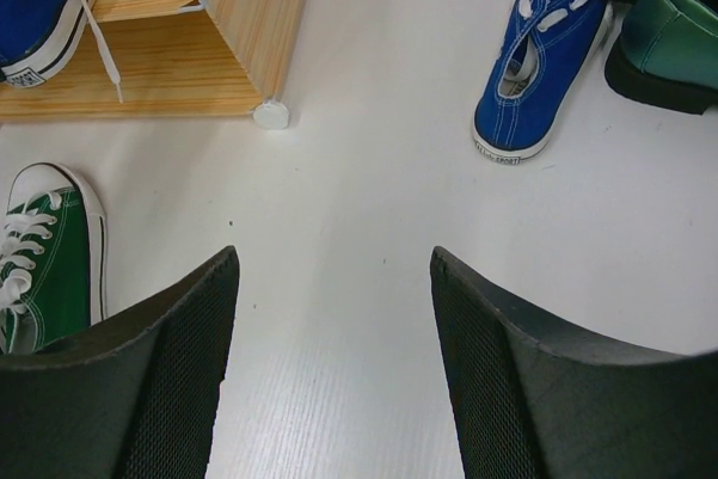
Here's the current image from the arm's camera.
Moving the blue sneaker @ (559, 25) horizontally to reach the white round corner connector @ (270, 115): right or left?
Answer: Left
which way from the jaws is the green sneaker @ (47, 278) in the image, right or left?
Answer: Left
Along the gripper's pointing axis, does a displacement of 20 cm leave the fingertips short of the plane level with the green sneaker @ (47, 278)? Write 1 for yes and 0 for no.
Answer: 0
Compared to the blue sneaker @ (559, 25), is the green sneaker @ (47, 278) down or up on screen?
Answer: Down
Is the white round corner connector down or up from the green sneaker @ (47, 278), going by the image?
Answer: Up
